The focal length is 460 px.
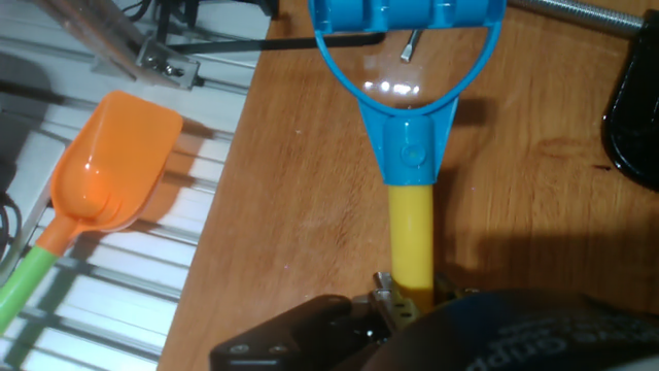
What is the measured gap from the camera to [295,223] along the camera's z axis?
0.367 m

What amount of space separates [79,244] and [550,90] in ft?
1.316

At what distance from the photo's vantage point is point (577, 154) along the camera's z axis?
14.06 inches

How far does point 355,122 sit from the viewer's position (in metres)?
0.384

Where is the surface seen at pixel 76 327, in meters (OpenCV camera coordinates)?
(-0.203, 0.109, 0.366)

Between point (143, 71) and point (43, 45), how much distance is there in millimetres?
126

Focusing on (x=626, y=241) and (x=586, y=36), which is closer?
(x=626, y=241)

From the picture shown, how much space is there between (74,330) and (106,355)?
3.4cm

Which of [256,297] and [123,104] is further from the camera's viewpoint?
[123,104]

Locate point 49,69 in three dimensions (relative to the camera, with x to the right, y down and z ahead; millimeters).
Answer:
(-265, -109, 432)

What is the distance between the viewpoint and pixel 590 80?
371mm

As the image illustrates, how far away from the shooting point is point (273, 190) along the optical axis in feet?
1.235

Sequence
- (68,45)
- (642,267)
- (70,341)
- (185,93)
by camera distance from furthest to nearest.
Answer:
1. (68,45)
2. (185,93)
3. (70,341)
4. (642,267)

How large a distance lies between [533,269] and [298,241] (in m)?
0.176

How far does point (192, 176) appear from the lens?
0.389 m

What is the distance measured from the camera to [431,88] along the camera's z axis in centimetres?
38.4

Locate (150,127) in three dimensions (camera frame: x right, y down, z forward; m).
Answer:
(-0.149, -0.048, 0.375)

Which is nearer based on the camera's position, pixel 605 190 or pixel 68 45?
pixel 605 190

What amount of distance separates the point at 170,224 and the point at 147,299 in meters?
0.061

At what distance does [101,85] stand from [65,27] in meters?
0.096

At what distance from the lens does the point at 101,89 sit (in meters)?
0.421

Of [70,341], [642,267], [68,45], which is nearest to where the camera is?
[642,267]

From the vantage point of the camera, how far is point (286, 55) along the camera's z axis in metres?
0.407
